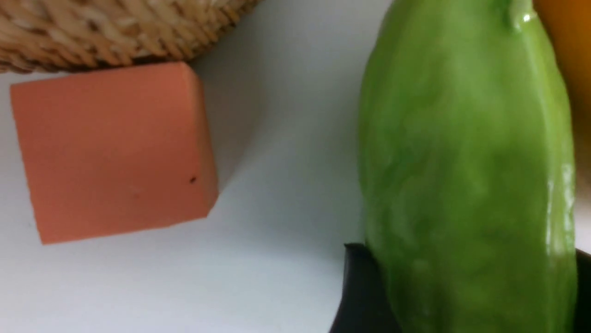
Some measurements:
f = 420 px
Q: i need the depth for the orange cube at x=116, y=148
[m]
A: It's about 0.085 m away.
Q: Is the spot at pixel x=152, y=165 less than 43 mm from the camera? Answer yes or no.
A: no
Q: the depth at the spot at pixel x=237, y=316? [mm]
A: Approximately 129 mm.
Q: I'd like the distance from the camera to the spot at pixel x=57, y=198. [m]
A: About 0.085 m from the camera.
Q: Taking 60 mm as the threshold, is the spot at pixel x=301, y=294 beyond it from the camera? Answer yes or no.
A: yes
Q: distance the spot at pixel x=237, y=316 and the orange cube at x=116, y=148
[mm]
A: My estimate is 68 mm.
